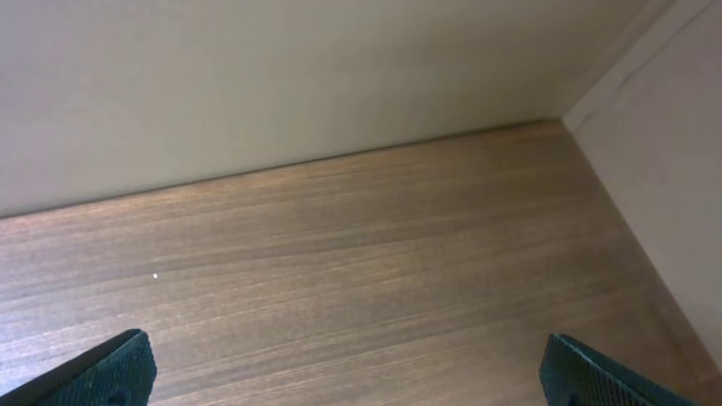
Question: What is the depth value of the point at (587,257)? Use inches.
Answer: 21.1 in

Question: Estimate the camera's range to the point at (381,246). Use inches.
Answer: 19.5 in

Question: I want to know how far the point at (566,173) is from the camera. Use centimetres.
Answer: 59.7 cm

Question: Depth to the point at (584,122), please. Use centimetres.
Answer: 61.2 cm

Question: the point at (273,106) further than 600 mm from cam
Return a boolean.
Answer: False

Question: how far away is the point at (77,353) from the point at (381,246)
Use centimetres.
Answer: 34.0 cm

